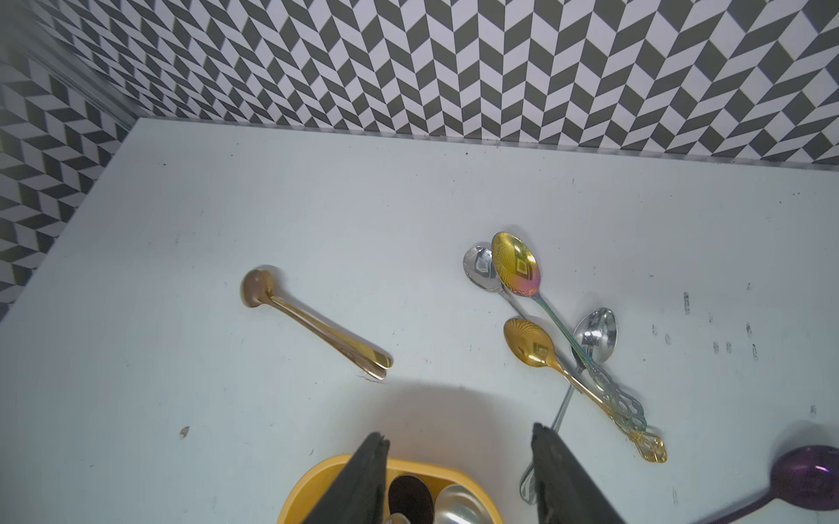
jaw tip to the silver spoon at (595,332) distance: 24.4 cm
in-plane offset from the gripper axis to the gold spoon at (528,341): right 8.5 cm, down 9.4 cm
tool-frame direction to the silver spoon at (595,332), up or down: down
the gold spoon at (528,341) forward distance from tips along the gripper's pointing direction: 16.3 cm
